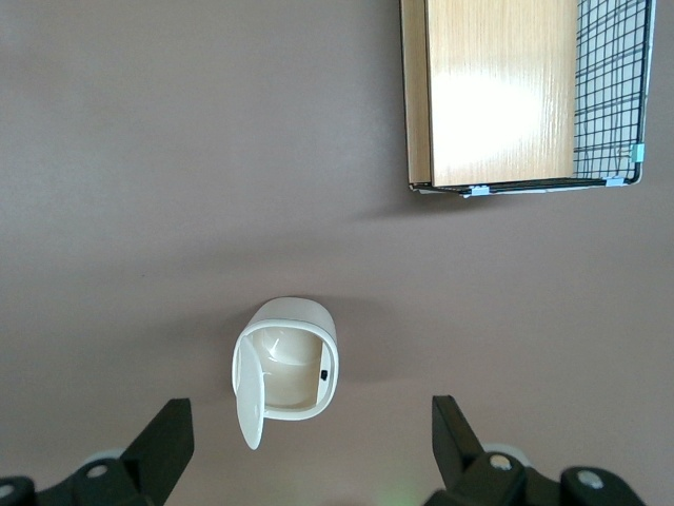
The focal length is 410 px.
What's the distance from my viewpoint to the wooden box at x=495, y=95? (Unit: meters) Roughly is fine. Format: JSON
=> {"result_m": 0.44}
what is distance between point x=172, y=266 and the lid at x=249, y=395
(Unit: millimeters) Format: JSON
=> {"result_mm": 245}
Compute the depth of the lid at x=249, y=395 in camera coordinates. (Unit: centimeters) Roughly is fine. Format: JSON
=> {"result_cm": 50}
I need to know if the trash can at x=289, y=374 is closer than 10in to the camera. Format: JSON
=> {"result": false}
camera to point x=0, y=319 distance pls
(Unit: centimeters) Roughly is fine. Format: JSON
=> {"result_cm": 63}
